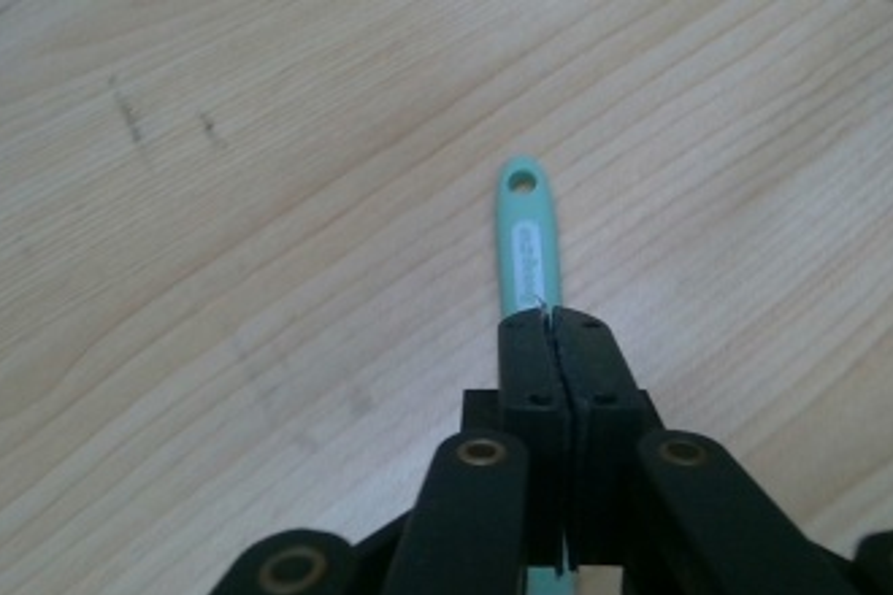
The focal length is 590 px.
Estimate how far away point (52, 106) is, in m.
0.186
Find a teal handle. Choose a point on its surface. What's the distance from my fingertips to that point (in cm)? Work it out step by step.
Where the fingertips would meet: pixel (540, 358), depth ≈ 11.2 cm
Teal handle: pixel (523, 225), depth ≈ 14.6 cm
Forward = object depth - fingertip depth = 14.6 - 11.2 = 3.4 cm
Right of the fingertips ≈ -0.1 cm
Down from the fingertips ≈ -3.1 cm
Straight-line distance = √(forward² + right² + down²) = √(3.4² + (-0.1)² + (-3.1)²) = 4.6 cm
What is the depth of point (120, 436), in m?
0.149
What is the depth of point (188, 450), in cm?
14.6
